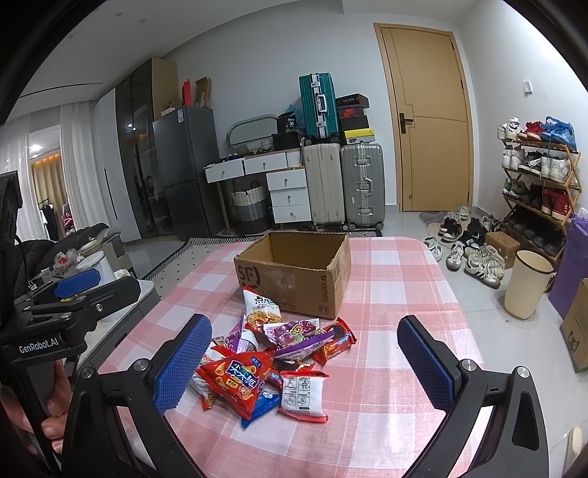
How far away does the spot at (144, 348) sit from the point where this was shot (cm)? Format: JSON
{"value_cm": 34.5}
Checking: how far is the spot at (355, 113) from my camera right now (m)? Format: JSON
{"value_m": 1.664}
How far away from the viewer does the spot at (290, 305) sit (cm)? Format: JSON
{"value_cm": 40.9}
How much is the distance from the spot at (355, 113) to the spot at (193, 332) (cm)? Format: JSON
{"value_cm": 207.6}
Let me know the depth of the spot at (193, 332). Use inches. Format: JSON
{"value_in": 3.5}
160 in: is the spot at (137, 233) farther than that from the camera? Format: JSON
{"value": false}
